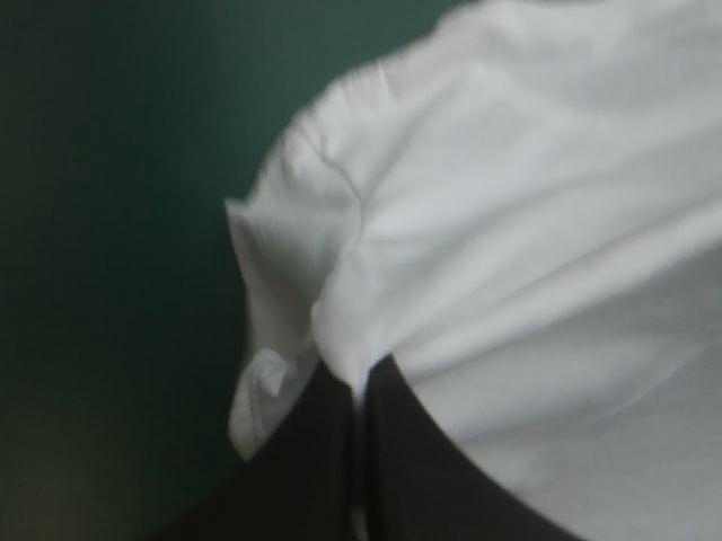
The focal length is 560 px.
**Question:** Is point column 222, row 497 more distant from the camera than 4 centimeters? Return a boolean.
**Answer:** True

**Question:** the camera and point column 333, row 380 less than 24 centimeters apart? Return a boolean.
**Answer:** True

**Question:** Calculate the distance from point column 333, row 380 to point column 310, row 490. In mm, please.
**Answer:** Around 32 millimeters

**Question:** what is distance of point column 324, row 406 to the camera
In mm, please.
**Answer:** Around 91 millimeters

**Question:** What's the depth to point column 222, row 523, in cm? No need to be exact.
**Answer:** Around 6 centimeters

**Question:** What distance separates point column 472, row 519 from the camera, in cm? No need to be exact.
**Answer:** Around 6 centimeters

